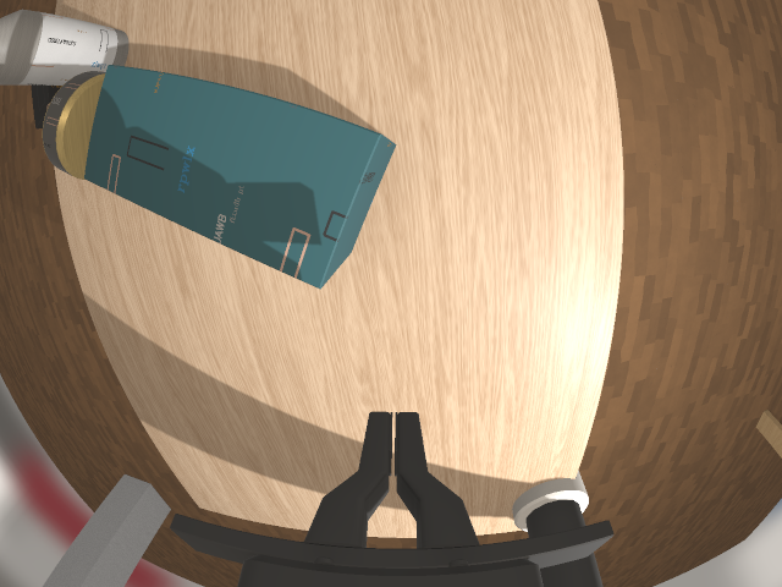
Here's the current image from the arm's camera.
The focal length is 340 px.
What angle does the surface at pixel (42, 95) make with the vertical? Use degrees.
88
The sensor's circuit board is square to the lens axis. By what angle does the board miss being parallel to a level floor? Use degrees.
22
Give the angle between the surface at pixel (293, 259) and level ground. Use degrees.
0
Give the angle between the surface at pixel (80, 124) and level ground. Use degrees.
90
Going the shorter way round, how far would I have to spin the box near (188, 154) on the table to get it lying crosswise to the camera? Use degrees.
23
